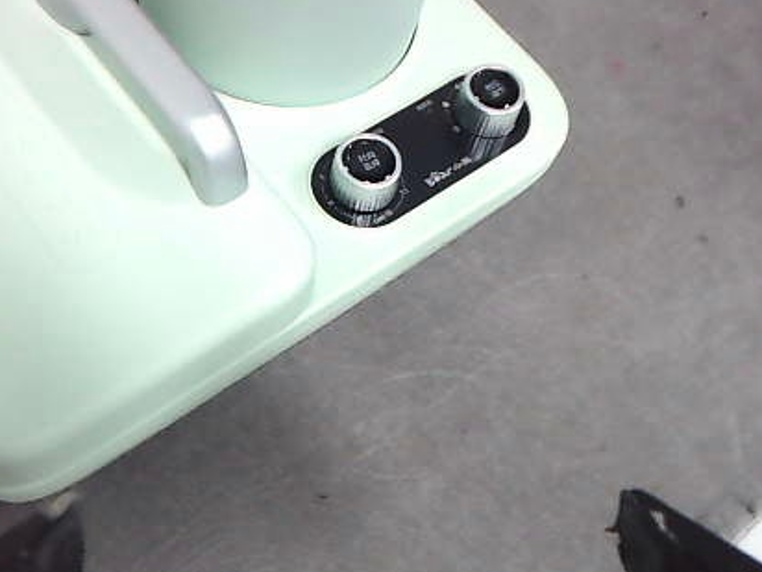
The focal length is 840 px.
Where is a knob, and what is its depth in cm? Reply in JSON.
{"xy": [368, 165], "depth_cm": 39.7}
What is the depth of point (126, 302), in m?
0.337
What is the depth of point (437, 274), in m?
0.463
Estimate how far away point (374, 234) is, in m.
0.400
